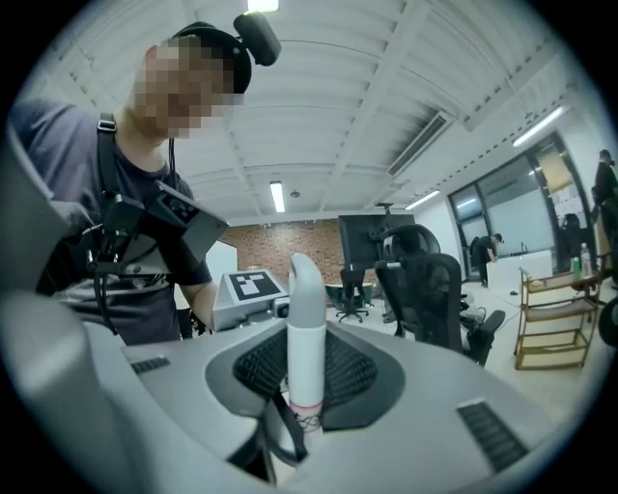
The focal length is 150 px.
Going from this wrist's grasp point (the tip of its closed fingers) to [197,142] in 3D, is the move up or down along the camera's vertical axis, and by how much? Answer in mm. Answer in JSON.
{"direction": "up", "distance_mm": 1513}

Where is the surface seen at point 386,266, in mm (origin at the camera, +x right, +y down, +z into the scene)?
(410, 111, 699)

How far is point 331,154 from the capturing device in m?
2.250

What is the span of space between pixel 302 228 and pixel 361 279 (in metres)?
2.157

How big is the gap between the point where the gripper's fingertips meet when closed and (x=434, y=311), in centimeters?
73.3

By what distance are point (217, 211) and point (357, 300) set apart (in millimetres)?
4098

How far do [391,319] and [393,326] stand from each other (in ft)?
0.871

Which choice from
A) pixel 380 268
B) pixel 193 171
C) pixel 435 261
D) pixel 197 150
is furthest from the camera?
pixel 193 171

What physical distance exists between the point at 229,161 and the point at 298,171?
49.53 inches

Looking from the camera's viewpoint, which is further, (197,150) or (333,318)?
(333,318)

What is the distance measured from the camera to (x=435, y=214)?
140.23 inches

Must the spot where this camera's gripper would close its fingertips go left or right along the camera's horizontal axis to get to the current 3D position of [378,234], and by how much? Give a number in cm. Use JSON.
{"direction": "right", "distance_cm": 85.1}

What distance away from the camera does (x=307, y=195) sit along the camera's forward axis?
11.639ft

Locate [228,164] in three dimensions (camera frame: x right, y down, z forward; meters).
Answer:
(-1.347, -1.376, 2.111)

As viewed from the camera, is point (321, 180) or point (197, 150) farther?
point (321, 180)

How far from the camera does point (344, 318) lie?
268.1cm

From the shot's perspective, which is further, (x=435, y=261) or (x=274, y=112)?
(x=274, y=112)

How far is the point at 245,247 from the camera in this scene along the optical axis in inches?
148.53

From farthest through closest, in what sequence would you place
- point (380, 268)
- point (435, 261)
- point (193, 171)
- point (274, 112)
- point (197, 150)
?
point (193, 171), point (197, 150), point (274, 112), point (380, 268), point (435, 261)

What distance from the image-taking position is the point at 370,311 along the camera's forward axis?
2894 mm

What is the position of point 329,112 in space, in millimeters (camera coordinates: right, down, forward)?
(276, -1673, 1444)

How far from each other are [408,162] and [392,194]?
145.8 centimetres

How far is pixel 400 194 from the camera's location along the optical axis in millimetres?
3592

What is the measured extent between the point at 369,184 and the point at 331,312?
3.215m

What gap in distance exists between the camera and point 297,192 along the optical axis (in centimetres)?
273.1

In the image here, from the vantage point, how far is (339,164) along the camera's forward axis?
2.343 meters

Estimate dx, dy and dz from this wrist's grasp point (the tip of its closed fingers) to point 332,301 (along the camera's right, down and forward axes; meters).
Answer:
(0.628, 1.352, 3.370)
